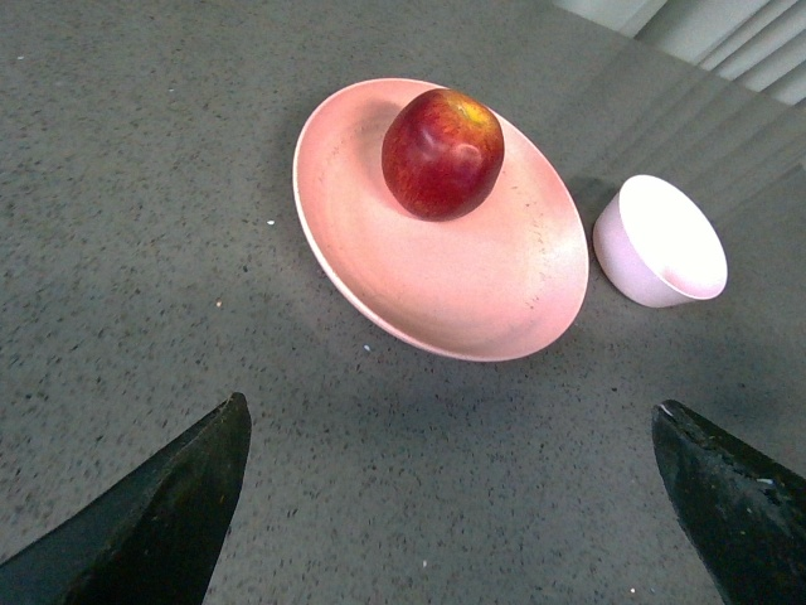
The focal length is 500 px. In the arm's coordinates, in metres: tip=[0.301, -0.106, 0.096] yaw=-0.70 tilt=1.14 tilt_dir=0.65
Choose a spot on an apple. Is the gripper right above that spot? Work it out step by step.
Apple: at (443, 154)
Going straight down, the gripper lands at: (260, 532)
Offset right in the picture ≈ 0.061 m
Offset up in the picture ≈ 0.207 m
Picture right, in the arm's axes = (cos(yaw), sin(yaw)) = (cos(-0.70), sin(-0.70)) = (0.765, -0.644)
Picture up, in the arm's axes = (-sin(yaw), cos(yaw)) = (0.644, 0.765)
Move = offset right · picture right + offset up · picture up = 0.061 · (0.765, -0.644) + 0.207 · (0.644, 0.765) = (0.180, 0.119) m
New position = tip + move = (0.301, -0.106) + (0.180, 0.119) = (0.481, 0.013) m
Distance to move = √(0.180² + 0.119²) = 0.216 m
Lined up (within 0.02 m)? 0.216 ≥ 0.02, so no
